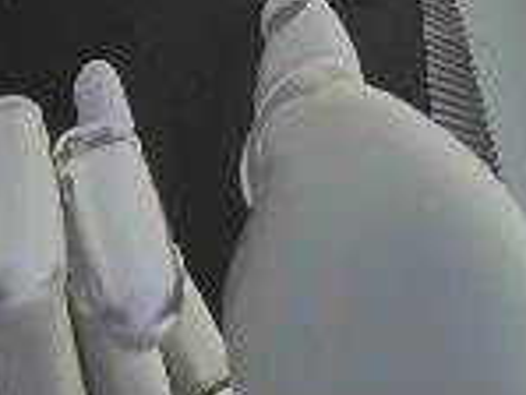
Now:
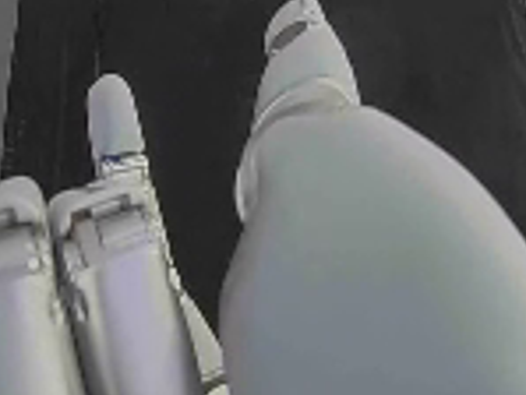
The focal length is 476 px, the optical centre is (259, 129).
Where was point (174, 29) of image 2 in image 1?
[66, 47]
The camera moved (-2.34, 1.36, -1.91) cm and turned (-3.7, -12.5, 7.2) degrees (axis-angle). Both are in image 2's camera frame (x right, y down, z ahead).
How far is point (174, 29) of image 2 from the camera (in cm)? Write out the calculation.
Same point in image 1: (66, 47)
Lens distortion: too large to triangulate
Depth by eye ≈ 100.3 cm
